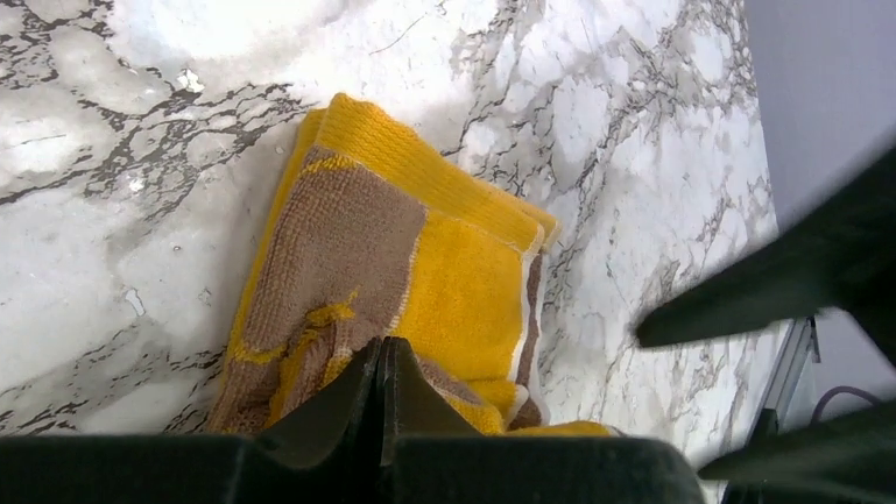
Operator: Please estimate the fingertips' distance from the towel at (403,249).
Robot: About 3.3 centimetres.
